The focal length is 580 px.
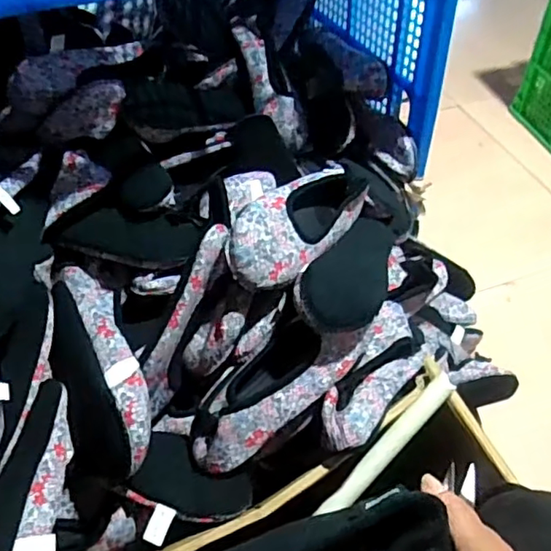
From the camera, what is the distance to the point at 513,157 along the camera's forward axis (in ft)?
5.037

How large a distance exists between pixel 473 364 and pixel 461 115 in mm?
1055

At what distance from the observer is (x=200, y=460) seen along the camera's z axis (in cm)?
62.3

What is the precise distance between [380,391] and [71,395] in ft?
1.131

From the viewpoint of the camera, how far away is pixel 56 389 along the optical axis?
2.118 ft

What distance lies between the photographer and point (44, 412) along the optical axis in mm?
624

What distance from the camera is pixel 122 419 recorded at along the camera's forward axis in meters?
0.565

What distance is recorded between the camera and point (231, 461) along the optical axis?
0.616 meters

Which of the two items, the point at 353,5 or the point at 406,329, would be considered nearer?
the point at 406,329

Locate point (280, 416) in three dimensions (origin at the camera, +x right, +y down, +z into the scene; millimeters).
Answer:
(5, 152, 626)

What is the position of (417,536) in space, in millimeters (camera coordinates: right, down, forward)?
(79, 145, 324)

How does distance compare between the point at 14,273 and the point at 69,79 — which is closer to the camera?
the point at 14,273

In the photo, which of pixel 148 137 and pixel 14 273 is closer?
pixel 14 273

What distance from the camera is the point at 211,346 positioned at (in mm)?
662

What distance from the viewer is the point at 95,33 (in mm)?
942

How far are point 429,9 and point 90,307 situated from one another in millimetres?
604

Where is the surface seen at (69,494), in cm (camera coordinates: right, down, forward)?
(-22.8, 24.3, 64.5)

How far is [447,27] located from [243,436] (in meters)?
0.605

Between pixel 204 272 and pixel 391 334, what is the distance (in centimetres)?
23.6

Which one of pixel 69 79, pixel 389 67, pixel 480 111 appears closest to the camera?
pixel 69 79

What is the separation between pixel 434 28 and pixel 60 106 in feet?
1.738

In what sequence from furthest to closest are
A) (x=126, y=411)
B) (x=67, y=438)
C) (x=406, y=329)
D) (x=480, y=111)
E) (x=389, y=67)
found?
(x=480, y=111)
(x=389, y=67)
(x=406, y=329)
(x=67, y=438)
(x=126, y=411)

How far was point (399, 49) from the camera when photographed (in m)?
0.905
